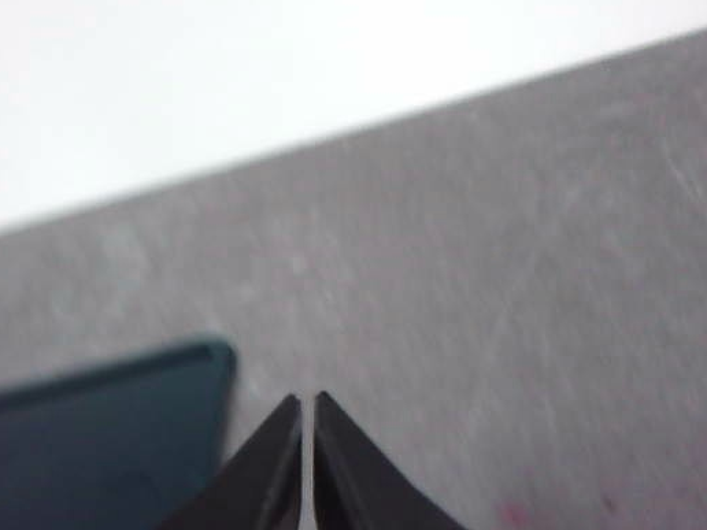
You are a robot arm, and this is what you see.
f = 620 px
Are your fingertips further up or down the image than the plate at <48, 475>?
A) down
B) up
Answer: B)
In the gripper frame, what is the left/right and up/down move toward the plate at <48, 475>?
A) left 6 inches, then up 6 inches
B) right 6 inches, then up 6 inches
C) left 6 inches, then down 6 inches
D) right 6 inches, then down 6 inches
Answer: C)
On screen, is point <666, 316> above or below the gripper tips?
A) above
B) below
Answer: A)
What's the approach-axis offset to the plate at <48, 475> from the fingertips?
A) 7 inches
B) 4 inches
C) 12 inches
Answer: A)
